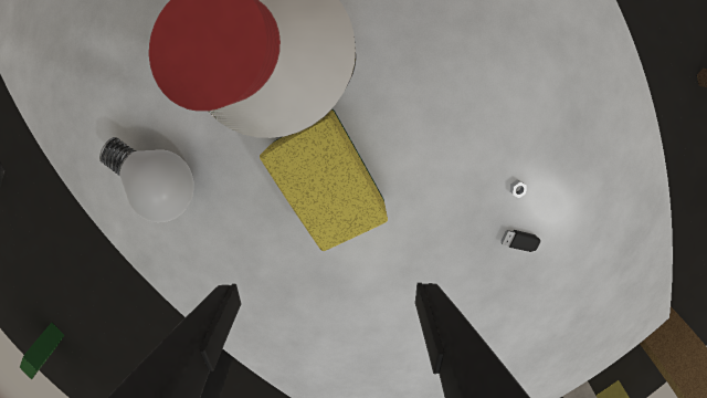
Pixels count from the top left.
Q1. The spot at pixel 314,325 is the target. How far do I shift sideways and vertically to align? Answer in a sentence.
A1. For a straight-on approach to the spot at pixel 314,325, shift the end effector 3.0 cm left and 16.8 cm down.

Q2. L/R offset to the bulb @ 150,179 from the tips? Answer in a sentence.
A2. For the fingers to line up with the bulb @ 150,179, the hand should shift 13.5 cm left.

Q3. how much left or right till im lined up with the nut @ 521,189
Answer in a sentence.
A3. Measured left/right from the fingertips, the nut @ 521,189 sits 15.7 cm right.

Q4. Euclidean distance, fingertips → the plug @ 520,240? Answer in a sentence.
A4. The gap between the jaw tips and the plug @ 520,240 is about 22.8 cm.

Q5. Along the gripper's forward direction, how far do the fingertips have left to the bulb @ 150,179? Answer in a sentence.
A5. The bulb @ 150,179 lies ahead of the gripper tips, along the gripper axis, by 10.6 cm.

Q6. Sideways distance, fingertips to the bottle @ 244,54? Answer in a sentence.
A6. Lining my fingers up with the bottle @ 244,54 takes a sideways move of 1.4 cm left.

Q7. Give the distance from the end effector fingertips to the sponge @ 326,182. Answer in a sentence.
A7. The gap from the gripper tips to the sponge @ 326,182 is around 11.8 cm.

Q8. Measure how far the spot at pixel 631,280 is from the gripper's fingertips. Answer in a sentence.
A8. The separation between the fingertips and the spot at pixel 631,280 measures 42.8 cm.

